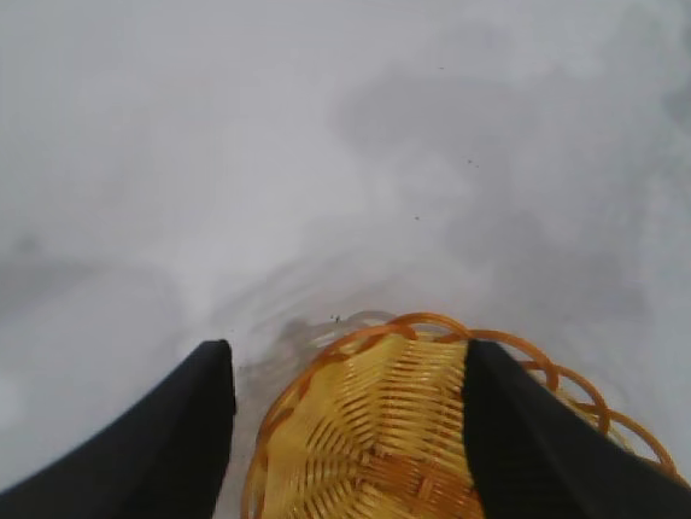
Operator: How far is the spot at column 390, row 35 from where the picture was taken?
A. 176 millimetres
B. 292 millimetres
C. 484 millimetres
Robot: B. 292 millimetres
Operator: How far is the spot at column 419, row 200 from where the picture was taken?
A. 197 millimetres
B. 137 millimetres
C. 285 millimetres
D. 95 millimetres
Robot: C. 285 millimetres
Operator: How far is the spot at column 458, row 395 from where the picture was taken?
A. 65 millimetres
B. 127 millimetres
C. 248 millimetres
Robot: C. 248 millimetres
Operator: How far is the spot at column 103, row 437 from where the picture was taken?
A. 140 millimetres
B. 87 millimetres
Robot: B. 87 millimetres
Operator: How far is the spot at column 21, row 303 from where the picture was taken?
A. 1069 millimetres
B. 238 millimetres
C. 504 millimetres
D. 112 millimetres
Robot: B. 238 millimetres
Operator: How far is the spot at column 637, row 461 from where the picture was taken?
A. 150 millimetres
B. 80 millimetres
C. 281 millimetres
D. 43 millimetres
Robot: B. 80 millimetres
